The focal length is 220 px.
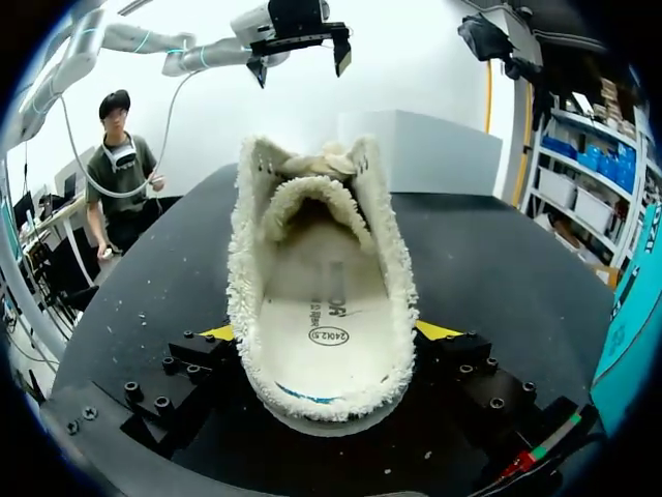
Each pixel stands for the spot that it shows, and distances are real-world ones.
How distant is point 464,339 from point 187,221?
32.2 cm

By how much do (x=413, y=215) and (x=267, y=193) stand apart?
0.21 meters

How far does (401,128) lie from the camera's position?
0.30m

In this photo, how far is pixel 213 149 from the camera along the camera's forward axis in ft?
4.09

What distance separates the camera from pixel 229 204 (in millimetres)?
300

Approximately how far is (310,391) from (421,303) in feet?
0.35

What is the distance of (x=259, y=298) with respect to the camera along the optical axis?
91 mm

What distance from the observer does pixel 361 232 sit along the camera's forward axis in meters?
0.12

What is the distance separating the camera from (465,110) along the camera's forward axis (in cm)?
134.7

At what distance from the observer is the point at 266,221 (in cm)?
11.7

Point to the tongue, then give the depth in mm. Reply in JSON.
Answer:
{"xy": [310, 193], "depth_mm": 118}

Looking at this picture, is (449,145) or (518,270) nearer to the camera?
(518,270)

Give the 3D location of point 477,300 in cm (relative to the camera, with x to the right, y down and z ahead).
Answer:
(11.2, 4.2, 13.9)

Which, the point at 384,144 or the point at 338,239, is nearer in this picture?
the point at 338,239

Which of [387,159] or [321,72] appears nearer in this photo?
[387,159]

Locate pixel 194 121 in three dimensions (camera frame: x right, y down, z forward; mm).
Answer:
(-951, -859, 1104)

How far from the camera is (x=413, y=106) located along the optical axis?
1.32 metres

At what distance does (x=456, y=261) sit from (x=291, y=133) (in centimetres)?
143.4
